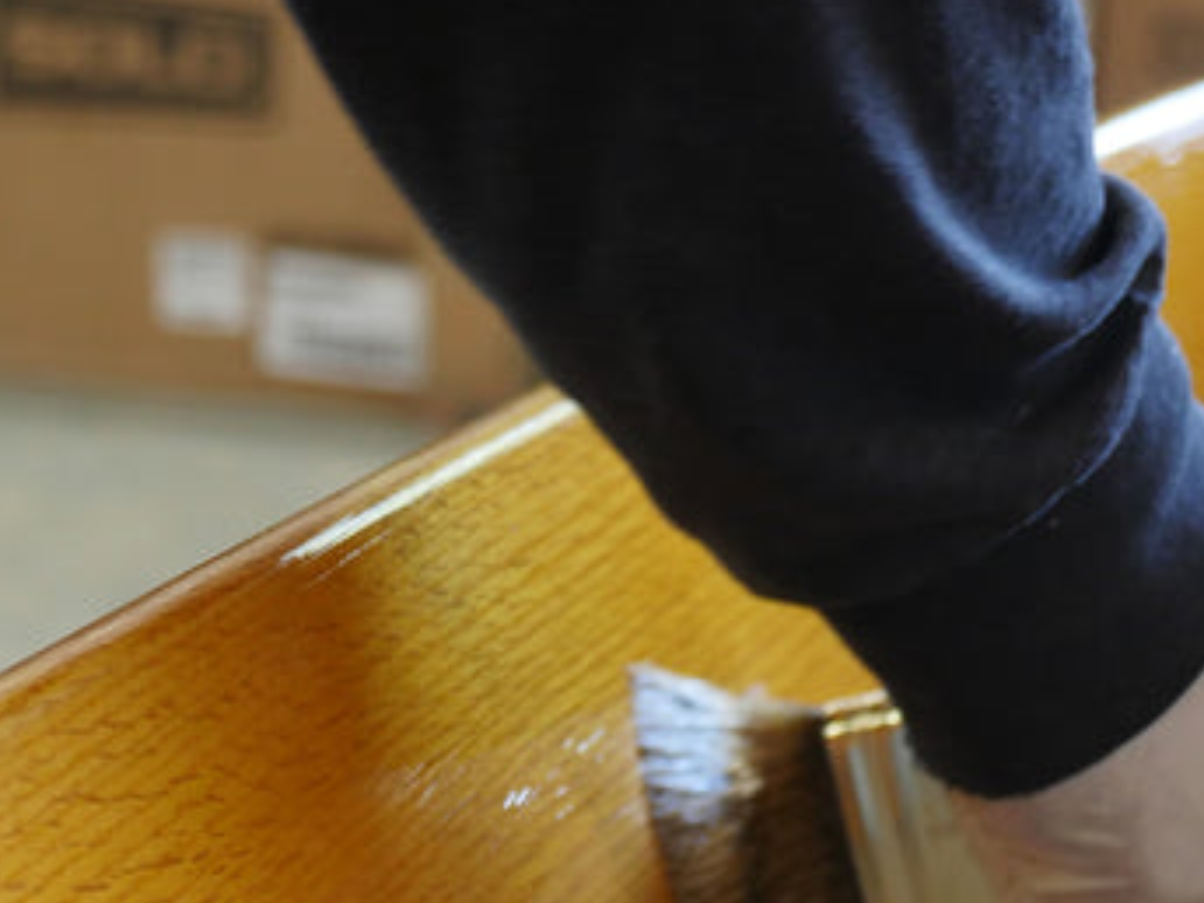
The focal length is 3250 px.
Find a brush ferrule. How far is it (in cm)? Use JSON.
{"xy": [904, 834], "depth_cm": 76.5}
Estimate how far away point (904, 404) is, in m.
0.594
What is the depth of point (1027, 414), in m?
0.605
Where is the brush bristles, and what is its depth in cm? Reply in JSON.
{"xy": [747, 852], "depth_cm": 75.6}
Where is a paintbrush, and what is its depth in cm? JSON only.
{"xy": [897, 848], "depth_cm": 76.8}
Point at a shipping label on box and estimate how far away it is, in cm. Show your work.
Location: (344, 320)
Endpoints: (264, 302), (428, 341)
Apparent size = √((428 - 264)² + (341 - 302)²) = 169 px
Real size ≈ 9.3 cm
Depth = focal length · real size / apparent size = 3250 · 9.3 / 169 = 178.8 cm
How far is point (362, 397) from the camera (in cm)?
181.8
